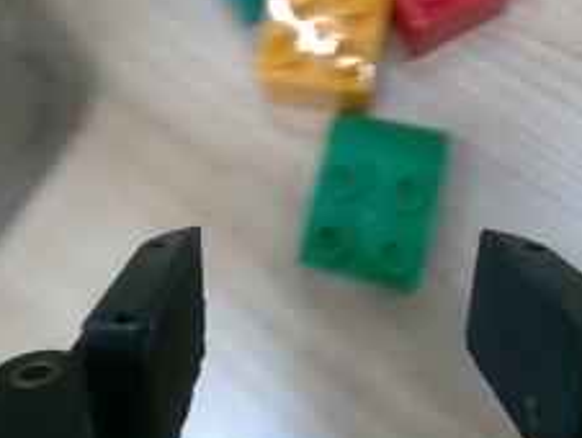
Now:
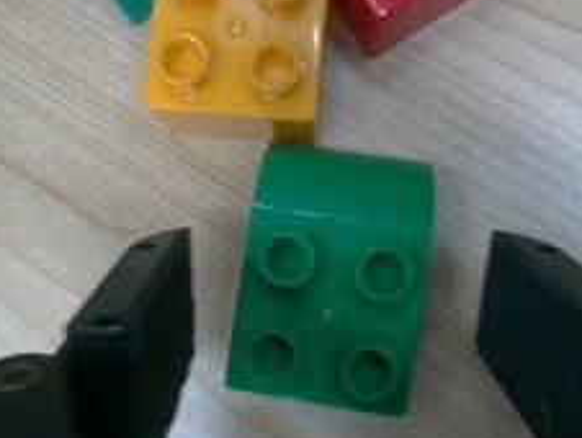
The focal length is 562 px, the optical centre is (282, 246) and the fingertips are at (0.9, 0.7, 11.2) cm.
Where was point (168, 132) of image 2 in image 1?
[268, 100]
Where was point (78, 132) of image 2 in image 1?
[205, 96]
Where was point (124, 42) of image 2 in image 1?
[243, 37]
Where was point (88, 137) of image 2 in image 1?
[212, 101]
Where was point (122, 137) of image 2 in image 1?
[235, 102]
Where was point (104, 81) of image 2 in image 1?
[226, 62]
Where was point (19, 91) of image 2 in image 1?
[166, 66]
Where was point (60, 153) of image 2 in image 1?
[191, 110]
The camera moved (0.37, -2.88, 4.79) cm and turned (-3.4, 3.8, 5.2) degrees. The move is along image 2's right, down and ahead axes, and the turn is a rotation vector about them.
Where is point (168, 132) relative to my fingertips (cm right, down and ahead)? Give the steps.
In image 1: (268, 100)
Lens distortion: small
With the camera's turn undone = (268, 100) rotated by (3.4, -3.8, -5.2) degrees = (215, 67)
Parallax in y = 67 - 132 = -65 px
Pixels from centre = 67 - 246 = -179 px
Depth = (focal length · move down - pixels from centre · move ahead) / parallax = (562 · (-2.88) - (-179) · 4.79) / (-65) = (-1618.56 - (-857.41)) / (-65) = -761.15 / (-65) = 11.7 cm
Right of the camera = (x - centre x) · depth / focal length = (168 - 282) · 11.7 / 562 = -2.4 cm
Down from the camera = (y - centre y) · depth / focal length = (132 - 246) · 11.7 / 562 = -2.4 cm
From the fingertips = (right, down, depth) - fingertips = (-2.4, -2.4, 11.7) - (0.9, 0.7, 11.2) = (-3.3, -3.1, 0.5) cm
Between the fingers? no
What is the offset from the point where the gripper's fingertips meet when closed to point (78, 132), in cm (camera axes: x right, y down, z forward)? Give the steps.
In image 1: (205, 96)
Lens distortion: small
With the camera's turn undone = (205, 96) rotated by (3.4, -3.8, -5.2) degrees = (150, 67)
Parallax in x = 150 - 78 = 72 px
Pixels from centre = 150 - 282 = -132 px
Depth = (focal length · move right - pixels from centre · move ahead) / parallax = (562 · 0.37 - (-132) · 4.79) / 72 = (207.94 - (-632.28)) / 72 = 840.22 / 72 = 11.7 cm
Right of the camera = (x - centre x) · depth / focal length = (78 - 282) · 11.7 / 562 = -4.2 cm
Down from the camera = (y - centre y) · depth / focal length = (132 - 246) · 11.7 / 562 = -2.4 cm
From the fingertips = (right, down, depth) - fingertips = (-4.2, -2.4, 11.7) - (0.9, 0.7, 11.2) = (-5.1, -3.1, 0.5) cm
Between the fingers? no
